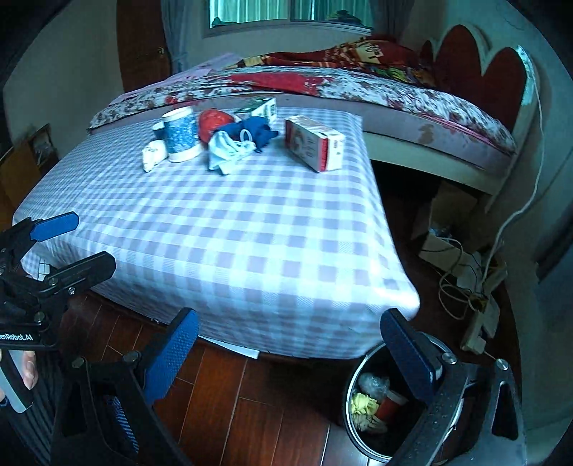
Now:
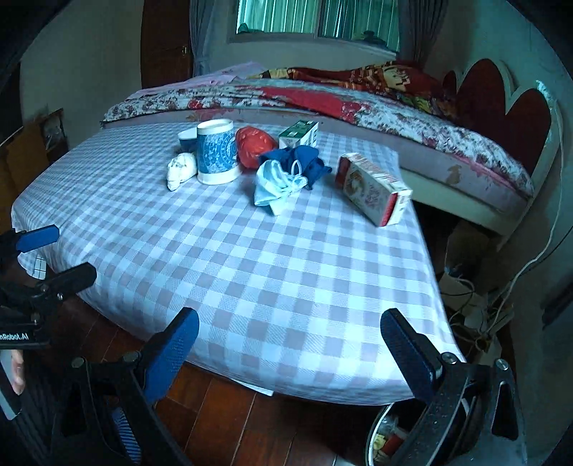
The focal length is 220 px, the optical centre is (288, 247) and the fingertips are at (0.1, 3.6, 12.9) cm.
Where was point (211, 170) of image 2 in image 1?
[177, 149]
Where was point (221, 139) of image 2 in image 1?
[182, 122]
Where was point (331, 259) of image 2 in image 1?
[266, 200]
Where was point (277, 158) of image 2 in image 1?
[228, 130]
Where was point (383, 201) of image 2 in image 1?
[317, 148]
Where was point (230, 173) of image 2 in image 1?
[193, 150]
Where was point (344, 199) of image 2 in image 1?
[290, 156]
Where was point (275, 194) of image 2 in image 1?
[225, 158]
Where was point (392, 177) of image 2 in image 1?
[327, 128]
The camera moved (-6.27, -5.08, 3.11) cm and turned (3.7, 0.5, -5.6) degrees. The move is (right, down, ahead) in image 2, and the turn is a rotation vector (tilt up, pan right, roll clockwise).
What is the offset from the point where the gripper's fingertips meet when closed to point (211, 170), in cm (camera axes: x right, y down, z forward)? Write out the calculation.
Same point in image 1: (177, 149)
Lens distortion: too large to triangulate
Estimated depth ≈ 28.5 cm
Right of the camera ≈ -11.0 cm
Down from the camera ≈ -10.9 cm
From the fingertips = (right, down, depth) − fingertips = (-11.0, -10.9, 28.5) − (0.1, 3.6, 12.9) = (-11.1, -14.5, 15.6) cm
Would closing now pinch that exact spot? no
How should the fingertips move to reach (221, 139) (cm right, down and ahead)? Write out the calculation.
Same point in image 1: (182, 122)
Lens distortion: too large to triangulate
Estimated depth ≈ 26.1 cm
Right of the camera ≈ -9.0 cm
Down from the camera ≈ -14.5 cm
From the fingertips = (right, down, depth) − fingertips = (-9.0, -14.5, 26.1) − (0.1, 3.6, 12.9) = (-9.1, -18.1, 13.2) cm
Would closing now pinch that exact spot? no
